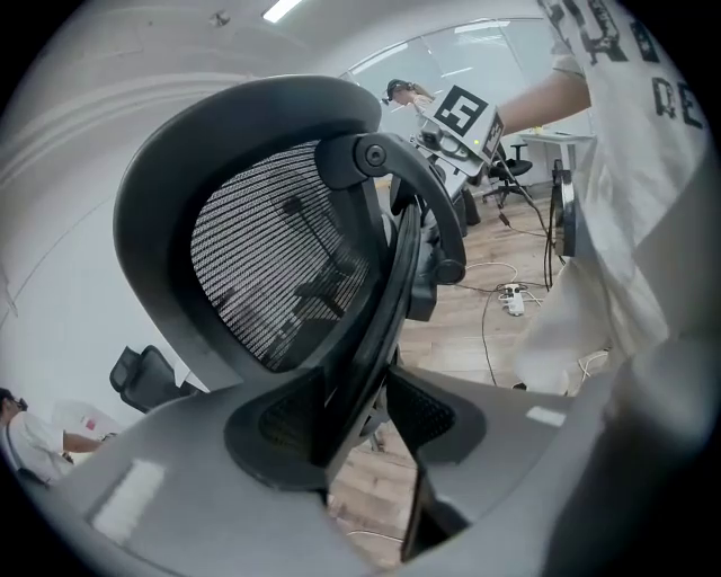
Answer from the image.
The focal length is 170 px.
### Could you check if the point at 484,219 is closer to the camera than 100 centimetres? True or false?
False

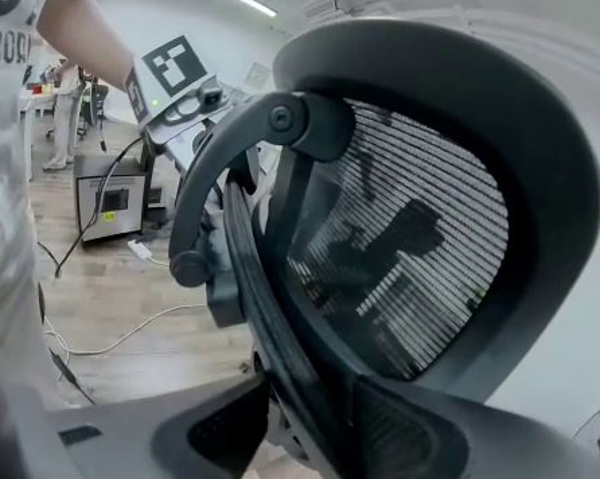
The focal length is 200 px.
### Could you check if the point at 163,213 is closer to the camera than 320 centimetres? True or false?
True

